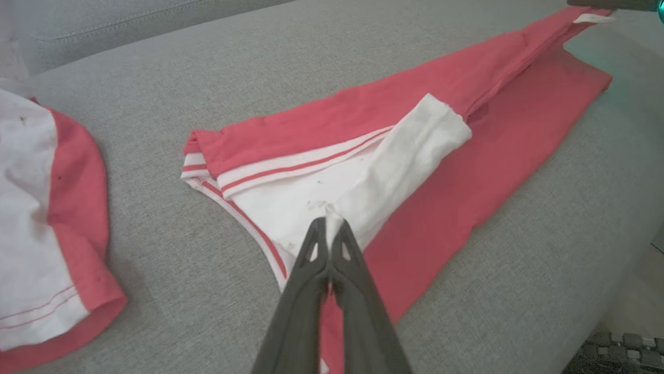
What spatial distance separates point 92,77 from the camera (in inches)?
9.97

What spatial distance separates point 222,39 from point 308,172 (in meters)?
0.220

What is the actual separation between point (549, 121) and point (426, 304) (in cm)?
21.5

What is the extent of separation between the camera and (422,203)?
186 millimetres

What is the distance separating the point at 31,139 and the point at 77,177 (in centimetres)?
4.5

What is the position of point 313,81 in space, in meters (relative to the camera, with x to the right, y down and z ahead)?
(-0.017, -0.097, 0.254)

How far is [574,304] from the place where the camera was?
0.602 feet

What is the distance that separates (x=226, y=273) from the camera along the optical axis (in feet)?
0.513

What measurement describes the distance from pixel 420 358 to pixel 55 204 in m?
0.239

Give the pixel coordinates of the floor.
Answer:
[638,301]

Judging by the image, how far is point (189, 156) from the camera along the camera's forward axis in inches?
7.20

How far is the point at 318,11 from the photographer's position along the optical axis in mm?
350

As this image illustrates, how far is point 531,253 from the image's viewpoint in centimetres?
19.2

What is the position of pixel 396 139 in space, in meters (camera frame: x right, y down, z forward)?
(0.032, -0.023, 0.135)

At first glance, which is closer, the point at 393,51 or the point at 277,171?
the point at 277,171

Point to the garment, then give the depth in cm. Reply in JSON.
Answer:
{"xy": [444, 173], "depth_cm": 20.2}

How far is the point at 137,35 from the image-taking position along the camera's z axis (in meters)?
0.416

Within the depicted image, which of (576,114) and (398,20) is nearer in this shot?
(576,114)

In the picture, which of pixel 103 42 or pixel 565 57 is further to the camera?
pixel 103 42
